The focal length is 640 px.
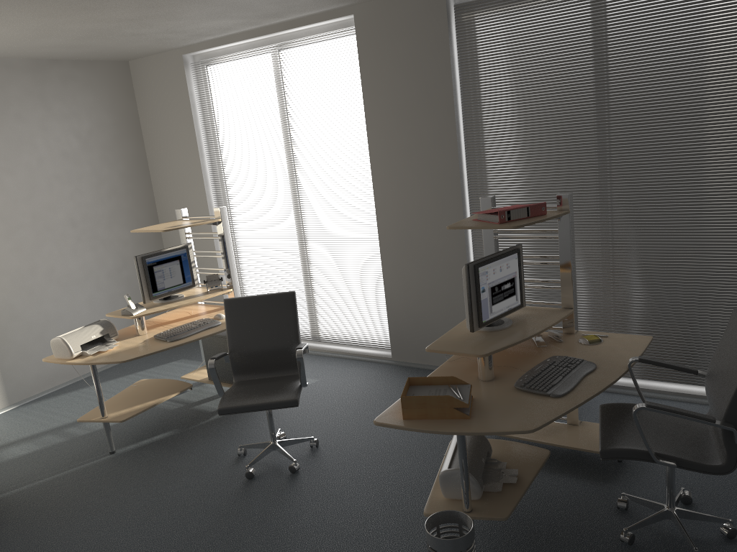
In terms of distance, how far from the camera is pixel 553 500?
135 inches

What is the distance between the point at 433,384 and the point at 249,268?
3727mm

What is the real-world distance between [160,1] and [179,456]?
303 centimetres

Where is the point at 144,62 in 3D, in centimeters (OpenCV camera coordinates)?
(-225, -215, 642)

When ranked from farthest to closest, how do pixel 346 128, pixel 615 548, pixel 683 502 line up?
pixel 346 128, pixel 683 502, pixel 615 548

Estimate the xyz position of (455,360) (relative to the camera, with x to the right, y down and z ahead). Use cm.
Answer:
(49, 48, 359)

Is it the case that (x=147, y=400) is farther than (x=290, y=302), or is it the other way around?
(x=147, y=400)

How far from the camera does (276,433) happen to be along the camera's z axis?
4.59 m

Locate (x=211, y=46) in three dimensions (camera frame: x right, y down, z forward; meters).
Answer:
(-1.45, -2.12, 5.88)

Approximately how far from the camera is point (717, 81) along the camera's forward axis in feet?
12.7

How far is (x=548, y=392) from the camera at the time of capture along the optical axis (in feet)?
9.87

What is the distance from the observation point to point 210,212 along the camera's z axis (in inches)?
255

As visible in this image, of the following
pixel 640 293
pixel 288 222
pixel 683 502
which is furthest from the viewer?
pixel 288 222

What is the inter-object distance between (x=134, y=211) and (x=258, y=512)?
13.3ft

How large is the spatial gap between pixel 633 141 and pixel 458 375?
2.07 m

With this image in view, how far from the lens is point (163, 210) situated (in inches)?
269

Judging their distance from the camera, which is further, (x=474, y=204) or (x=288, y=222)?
(x=288, y=222)

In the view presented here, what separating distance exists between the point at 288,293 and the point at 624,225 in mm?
2330

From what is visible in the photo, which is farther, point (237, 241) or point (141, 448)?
point (237, 241)

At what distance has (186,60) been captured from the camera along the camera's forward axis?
6152mm

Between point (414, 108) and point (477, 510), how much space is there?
310 cm

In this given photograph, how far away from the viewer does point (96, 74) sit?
20.5ft

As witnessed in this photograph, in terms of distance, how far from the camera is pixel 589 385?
3.07 meters
